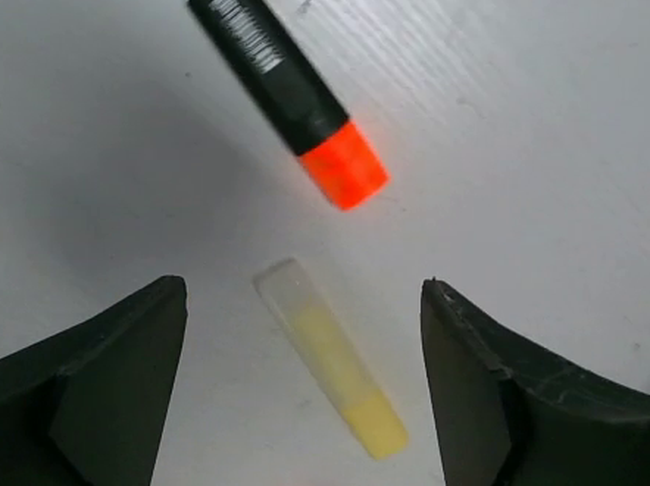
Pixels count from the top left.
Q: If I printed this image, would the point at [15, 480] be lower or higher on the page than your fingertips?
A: lower
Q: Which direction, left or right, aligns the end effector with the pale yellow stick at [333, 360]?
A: right
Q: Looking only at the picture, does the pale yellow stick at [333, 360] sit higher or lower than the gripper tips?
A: lower
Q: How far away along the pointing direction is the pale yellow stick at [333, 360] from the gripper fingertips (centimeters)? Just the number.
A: 4.4
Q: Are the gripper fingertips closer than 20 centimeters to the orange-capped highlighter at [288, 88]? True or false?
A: true
